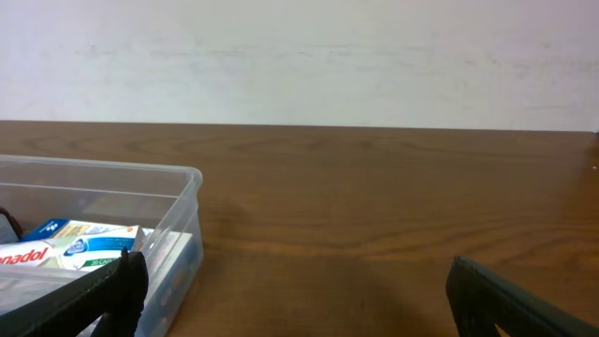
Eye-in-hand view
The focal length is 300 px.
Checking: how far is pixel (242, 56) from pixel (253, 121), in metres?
0.125 m
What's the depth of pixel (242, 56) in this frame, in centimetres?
54.8 cm
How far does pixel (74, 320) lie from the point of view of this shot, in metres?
0.066 m
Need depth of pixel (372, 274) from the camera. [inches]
11.8 in
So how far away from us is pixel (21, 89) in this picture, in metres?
0.609 m
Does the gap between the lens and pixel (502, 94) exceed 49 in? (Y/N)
N
